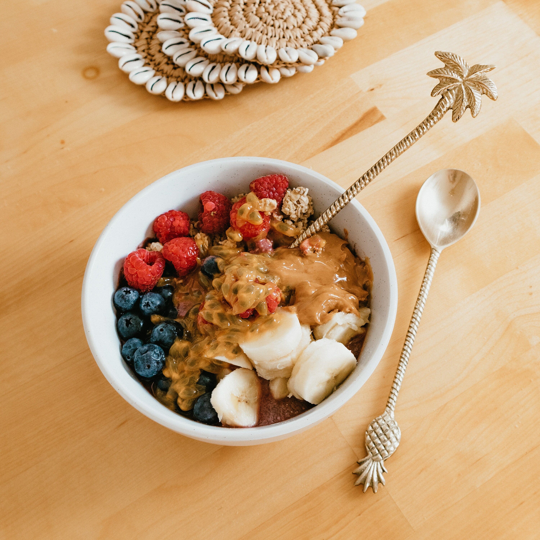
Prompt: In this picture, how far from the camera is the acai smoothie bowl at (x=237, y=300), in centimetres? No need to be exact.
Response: 34 centimetres

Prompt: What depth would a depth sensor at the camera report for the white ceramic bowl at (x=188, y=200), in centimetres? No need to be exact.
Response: 38 centimetres

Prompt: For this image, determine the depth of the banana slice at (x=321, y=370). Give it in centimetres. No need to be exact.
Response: 34 centimetres

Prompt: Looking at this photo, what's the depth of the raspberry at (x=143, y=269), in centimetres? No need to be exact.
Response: 36 centimetres

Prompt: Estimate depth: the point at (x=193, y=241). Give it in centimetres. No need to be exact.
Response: 38 centimetres

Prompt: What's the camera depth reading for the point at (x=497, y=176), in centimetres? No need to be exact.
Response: 45 centimetres

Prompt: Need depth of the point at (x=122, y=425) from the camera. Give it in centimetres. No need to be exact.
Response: 39 centimetres

